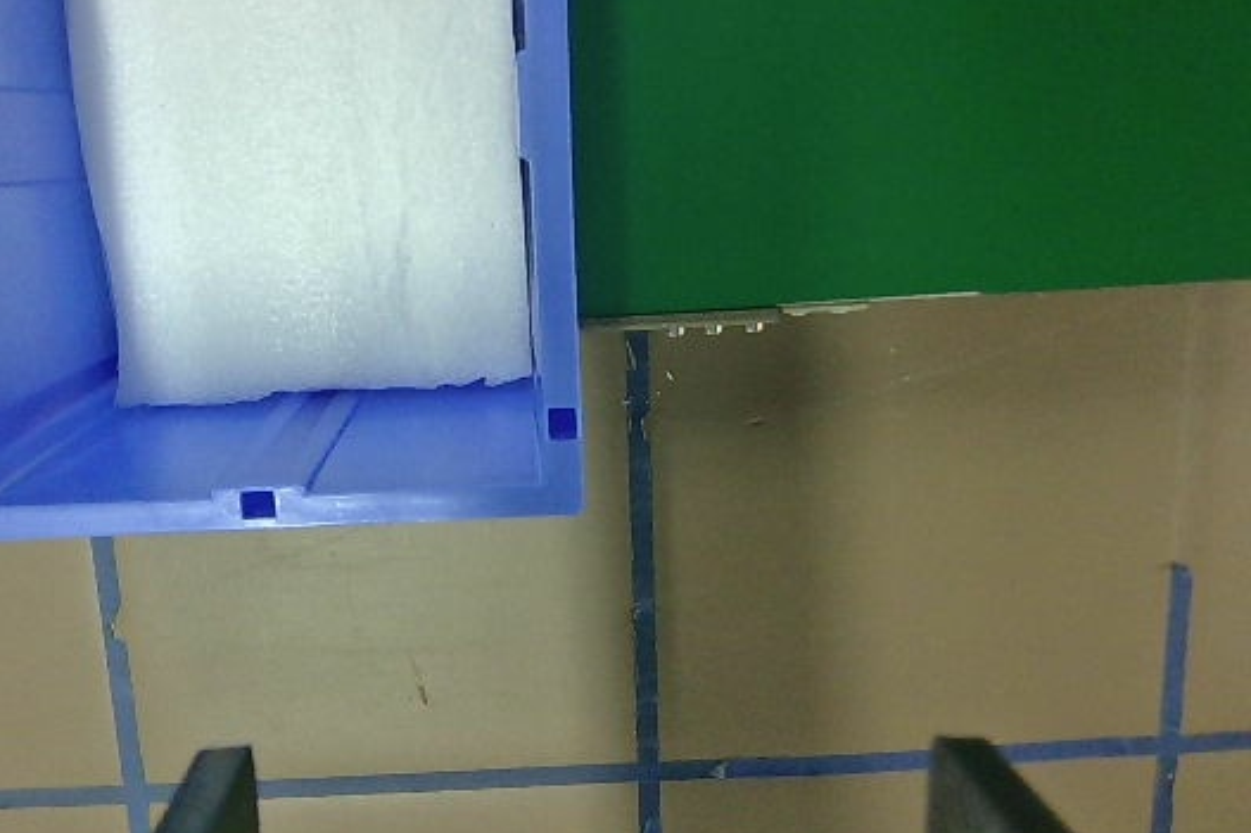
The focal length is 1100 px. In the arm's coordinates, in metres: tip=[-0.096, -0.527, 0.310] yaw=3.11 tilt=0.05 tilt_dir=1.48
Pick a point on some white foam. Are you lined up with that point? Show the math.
White foam: pixel (288, 1)
Spot straight below the gripper: (544, 465)
Error right in the picture ≈ -0.090 m
Error up in the picture ≈ 0.154 m
Picture right, in the arm's axes = (cos(yaw), sin(yaw)) = (cos(3.11), sin(3.11)) = (-1.000, 0.032)
Picture up, in the arm's axes = (-sin(yaw), cos(yaw)) = (-0.032, -1.000)
Move = error right * picture right + error up * picture up = -0.090 * (-1.000, 0.032) + 0.154 * (-0.032, -1.000) = (0.085, -0.157) m
Target = tip + move = (-0.096, -0.527) + (0.085, -0.157) = (-0.011, -0.684) m
Length of the move = sqrt(0.085^2 + (-0.157)^2) = 0.179 m
Lined up (within 0.02 m)? 0.179 >= 0.02, so no
